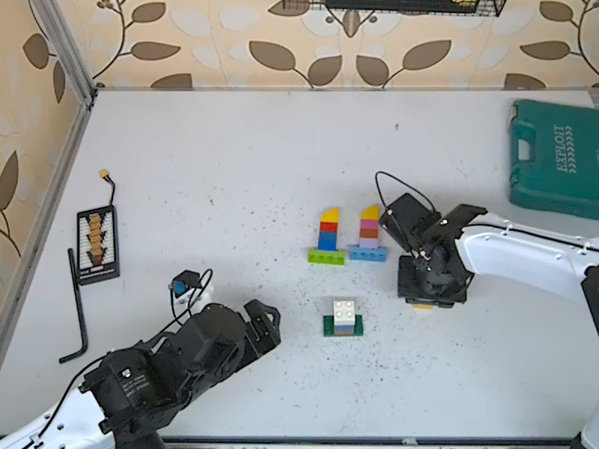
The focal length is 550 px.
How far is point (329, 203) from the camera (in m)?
1.041
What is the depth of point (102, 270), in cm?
94.4
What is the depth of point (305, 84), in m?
1.255
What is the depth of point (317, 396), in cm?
83.2
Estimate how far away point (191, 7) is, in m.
1.093
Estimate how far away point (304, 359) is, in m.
0.864
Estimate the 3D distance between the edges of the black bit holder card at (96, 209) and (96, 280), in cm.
12.9
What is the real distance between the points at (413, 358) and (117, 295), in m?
0.502
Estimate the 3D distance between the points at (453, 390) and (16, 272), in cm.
79.0
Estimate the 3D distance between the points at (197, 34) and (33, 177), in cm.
42.8
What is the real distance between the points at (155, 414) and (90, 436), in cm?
6.3
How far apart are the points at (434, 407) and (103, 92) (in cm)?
94.3
